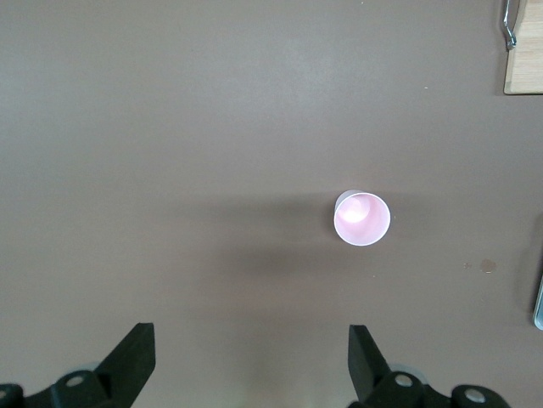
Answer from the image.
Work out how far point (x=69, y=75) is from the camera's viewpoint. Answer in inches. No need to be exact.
20
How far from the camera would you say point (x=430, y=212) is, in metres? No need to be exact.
0.53
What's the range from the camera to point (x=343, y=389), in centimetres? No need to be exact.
61
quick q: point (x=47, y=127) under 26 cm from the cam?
no
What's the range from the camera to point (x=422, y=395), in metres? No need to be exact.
0.10
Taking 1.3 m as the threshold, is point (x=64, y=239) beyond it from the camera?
no
